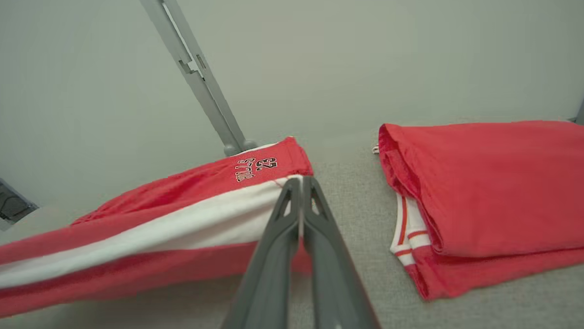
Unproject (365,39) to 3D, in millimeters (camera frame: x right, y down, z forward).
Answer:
(169, -287, 550)

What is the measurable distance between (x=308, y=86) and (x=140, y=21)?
429 mm

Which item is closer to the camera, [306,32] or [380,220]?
[380,220]

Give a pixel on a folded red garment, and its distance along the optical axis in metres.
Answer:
[493,185], 0.183 metres

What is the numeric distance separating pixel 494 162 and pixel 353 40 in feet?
1.499

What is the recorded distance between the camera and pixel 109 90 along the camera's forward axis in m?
0.665

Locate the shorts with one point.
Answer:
(186, 220)

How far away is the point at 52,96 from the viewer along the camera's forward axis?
683mm

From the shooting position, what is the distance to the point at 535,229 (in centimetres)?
15.9

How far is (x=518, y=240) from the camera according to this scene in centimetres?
15.7

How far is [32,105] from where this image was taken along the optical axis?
0.704 m

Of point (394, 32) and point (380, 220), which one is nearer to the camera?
point (380, 220)

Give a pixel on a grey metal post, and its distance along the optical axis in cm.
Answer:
(194, 68), 61.8 cm

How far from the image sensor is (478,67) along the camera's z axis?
0.570 metres

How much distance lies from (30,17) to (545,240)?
3.294 feet

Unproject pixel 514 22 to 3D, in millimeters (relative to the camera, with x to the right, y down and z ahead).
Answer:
(493, -314, 505)

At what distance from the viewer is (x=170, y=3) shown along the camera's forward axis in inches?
20.88

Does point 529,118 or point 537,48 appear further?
point 537,48

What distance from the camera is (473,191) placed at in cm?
18.1

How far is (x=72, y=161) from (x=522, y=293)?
1.160 m
